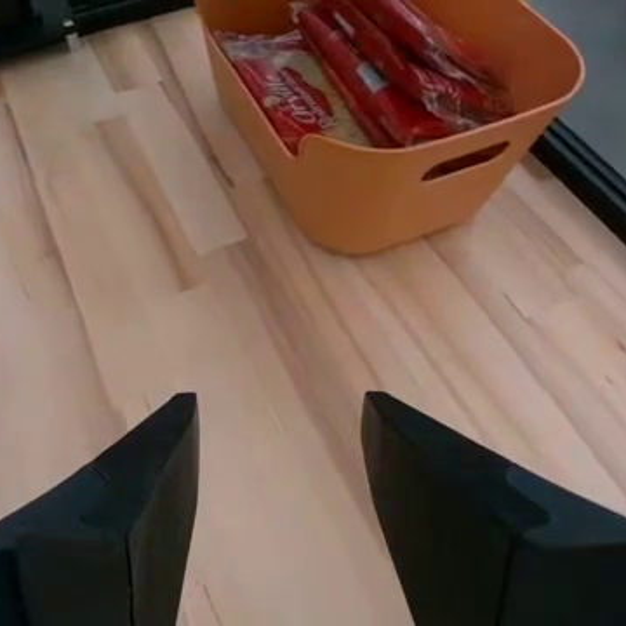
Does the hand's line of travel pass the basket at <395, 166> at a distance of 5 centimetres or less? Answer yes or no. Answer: no
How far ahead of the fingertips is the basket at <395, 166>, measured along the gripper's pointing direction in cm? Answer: about 23 centimetres
